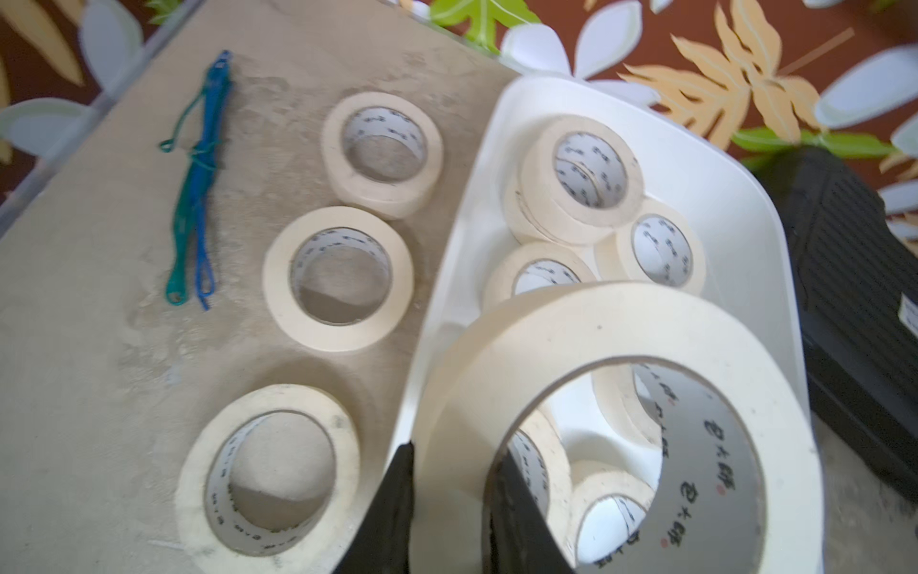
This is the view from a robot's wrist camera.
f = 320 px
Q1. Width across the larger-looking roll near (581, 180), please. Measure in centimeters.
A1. 11.5 cm

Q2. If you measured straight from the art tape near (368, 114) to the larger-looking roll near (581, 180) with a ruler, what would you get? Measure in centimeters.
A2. 23.8 cm

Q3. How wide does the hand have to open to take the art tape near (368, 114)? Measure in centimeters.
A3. 11.2 cm

